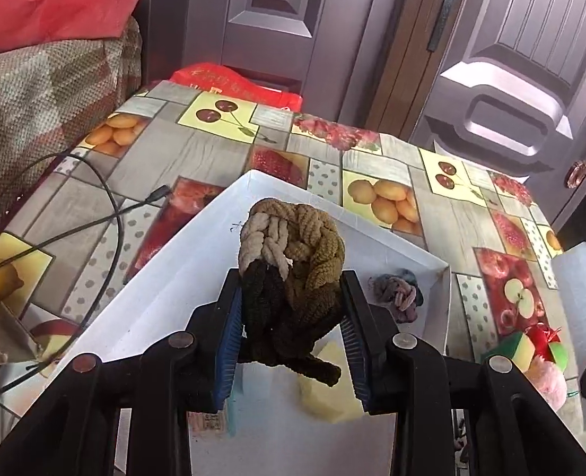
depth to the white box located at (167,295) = 27.4 cm.
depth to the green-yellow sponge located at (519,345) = 24.9 cm.
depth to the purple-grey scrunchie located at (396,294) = 29.6 cm.
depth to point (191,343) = 7.9 cm.
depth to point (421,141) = 82.0 cm.
